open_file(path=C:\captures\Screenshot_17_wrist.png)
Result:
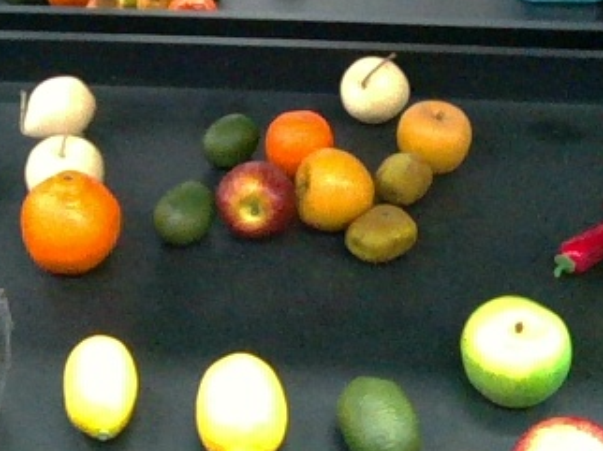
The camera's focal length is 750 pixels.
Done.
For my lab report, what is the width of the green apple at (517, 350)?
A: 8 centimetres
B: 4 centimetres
A
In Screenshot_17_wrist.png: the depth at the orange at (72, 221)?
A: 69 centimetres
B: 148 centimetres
A
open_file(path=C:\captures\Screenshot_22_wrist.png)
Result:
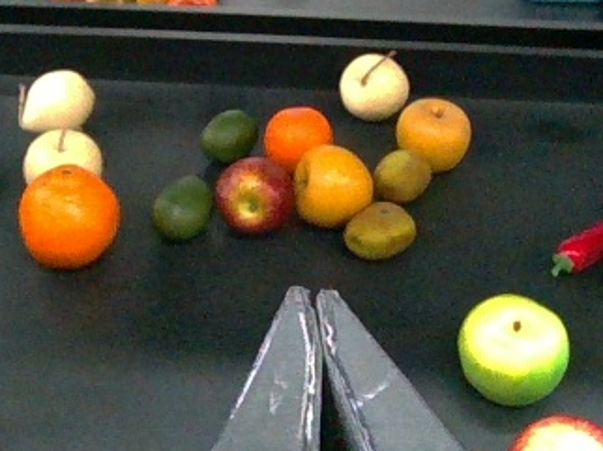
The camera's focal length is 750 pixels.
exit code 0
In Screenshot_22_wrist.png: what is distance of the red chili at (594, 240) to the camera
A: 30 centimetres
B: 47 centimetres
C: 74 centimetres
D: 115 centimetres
C
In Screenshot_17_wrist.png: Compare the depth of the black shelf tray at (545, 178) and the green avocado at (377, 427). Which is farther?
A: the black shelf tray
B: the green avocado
A
